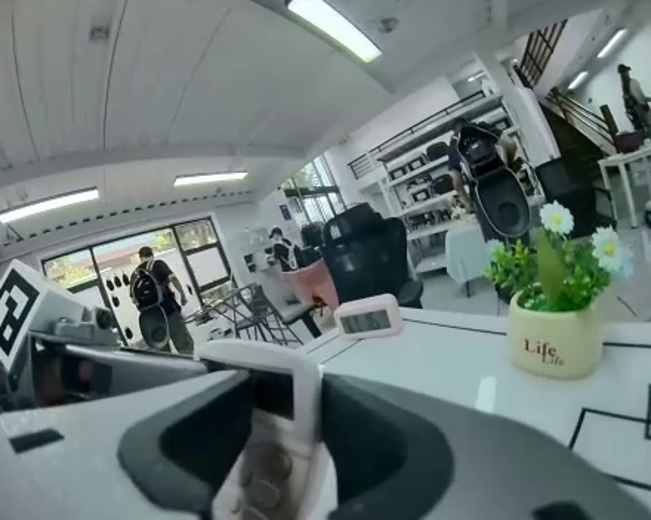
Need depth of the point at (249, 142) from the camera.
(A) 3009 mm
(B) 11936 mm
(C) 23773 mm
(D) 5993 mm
A
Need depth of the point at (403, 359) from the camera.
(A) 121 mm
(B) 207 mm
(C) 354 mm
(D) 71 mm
C
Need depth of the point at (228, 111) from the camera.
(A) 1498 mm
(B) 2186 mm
B
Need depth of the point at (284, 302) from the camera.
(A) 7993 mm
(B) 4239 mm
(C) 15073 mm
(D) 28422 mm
B
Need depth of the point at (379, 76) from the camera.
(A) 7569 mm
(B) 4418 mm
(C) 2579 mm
C
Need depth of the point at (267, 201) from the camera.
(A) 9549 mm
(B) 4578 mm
B
